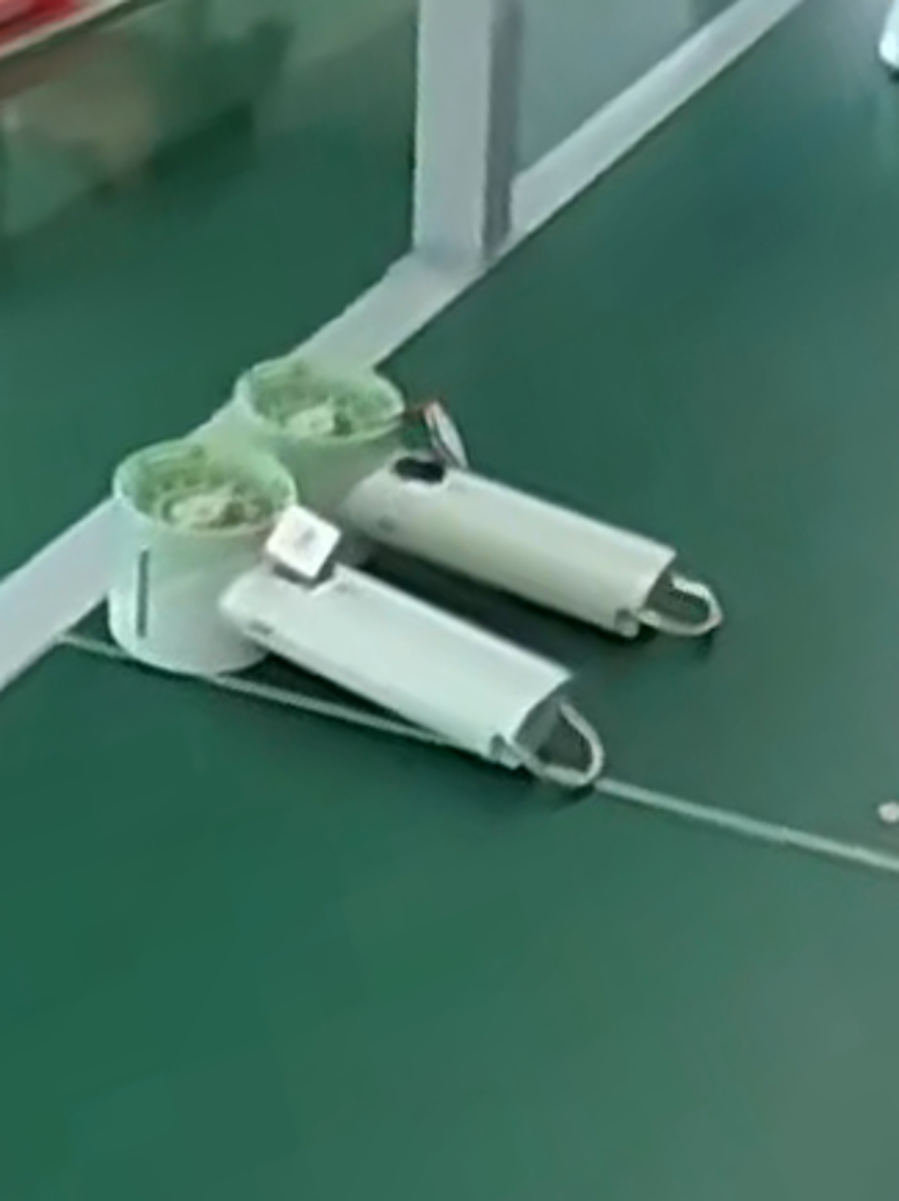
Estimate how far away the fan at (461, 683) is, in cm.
72.3
